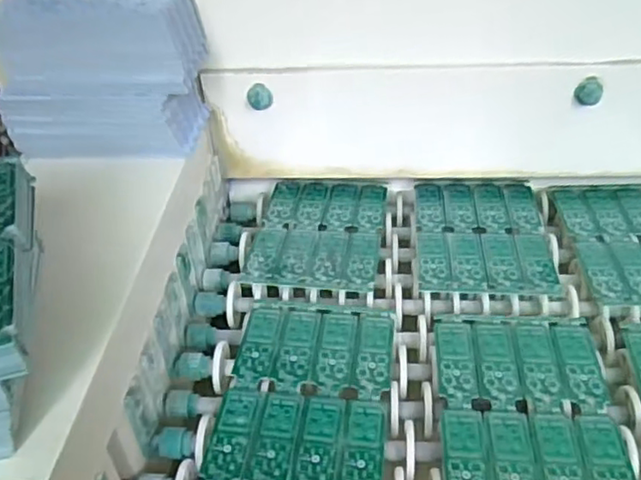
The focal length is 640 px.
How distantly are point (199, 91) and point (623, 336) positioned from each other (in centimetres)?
42.9

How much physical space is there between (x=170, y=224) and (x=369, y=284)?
0.175 m

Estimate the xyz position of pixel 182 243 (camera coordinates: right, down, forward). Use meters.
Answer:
(-0.117, 0.003, 0.541)

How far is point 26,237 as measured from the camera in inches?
14.36

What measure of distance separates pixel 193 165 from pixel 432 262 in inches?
9.09

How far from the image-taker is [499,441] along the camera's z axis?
427 mm

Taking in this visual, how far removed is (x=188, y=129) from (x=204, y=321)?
0.563 feet

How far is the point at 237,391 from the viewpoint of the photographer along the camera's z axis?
470 mm

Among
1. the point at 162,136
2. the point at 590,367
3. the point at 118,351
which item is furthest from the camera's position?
the point at 162,136

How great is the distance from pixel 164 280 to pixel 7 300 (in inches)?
7.65

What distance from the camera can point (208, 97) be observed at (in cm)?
61.2

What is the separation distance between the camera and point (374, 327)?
511 mm

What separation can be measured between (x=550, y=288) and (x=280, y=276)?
232 mm

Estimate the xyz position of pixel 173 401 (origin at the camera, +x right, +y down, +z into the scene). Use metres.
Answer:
(-0.114, 0.126, 0.495)

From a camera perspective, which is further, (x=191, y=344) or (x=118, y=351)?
(x=191, y=344)

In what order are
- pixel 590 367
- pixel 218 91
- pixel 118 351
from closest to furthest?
pixel 118 351 → pixel 590 367 → pixel 218 91

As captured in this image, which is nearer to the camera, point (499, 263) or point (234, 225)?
point (499, 263)

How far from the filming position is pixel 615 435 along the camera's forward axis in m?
0.427

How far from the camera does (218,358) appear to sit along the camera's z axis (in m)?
0.503

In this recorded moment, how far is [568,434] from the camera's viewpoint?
42.7cm

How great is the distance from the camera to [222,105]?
617mm

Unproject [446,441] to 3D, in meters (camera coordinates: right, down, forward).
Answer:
(0.084, 0.135, 0.426)

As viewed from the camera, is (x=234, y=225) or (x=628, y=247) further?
(x=234, y=225)
